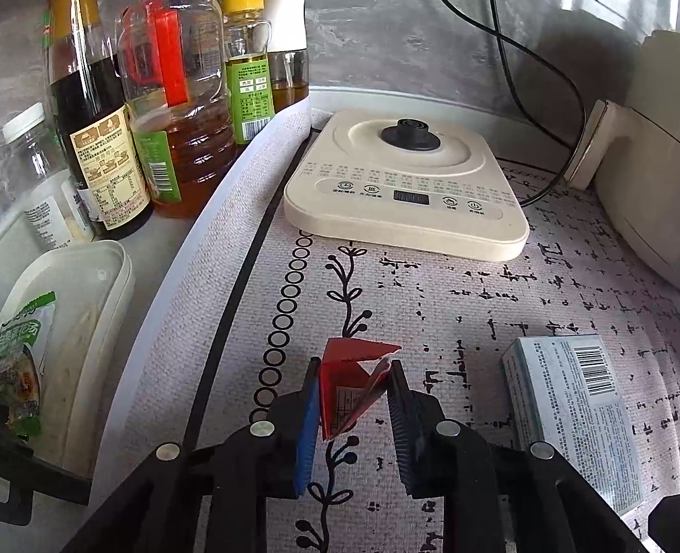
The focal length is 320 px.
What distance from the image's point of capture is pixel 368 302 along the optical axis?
17.5 cm

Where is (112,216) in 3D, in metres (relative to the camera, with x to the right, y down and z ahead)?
(-0.177, -0.049, 0.195)

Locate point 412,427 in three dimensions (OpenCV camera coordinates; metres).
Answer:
(0.020, 0.042, 0.078)

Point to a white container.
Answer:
(77, 332)

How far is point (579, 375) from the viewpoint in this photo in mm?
116

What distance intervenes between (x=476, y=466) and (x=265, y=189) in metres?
0.233

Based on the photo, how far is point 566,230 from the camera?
237 millimetres

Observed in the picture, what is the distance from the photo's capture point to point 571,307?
0.573 ft

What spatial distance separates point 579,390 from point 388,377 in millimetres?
97

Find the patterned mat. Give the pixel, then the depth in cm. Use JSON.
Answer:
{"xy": [455, 312], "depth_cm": 17.1}

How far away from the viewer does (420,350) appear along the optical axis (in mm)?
154

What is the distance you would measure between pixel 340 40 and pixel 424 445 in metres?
0.382

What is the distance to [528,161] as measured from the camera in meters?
0.332

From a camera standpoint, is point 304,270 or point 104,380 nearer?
point 104,380

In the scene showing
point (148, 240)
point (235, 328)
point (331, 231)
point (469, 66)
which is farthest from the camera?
point (469, 66)

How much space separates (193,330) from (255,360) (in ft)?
0.123

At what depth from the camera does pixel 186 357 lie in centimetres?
14.0

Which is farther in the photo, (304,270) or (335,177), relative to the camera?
(335,177)

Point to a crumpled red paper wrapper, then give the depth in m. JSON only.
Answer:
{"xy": [347, 385], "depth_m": 0.113}

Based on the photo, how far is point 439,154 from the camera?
25.4 cm
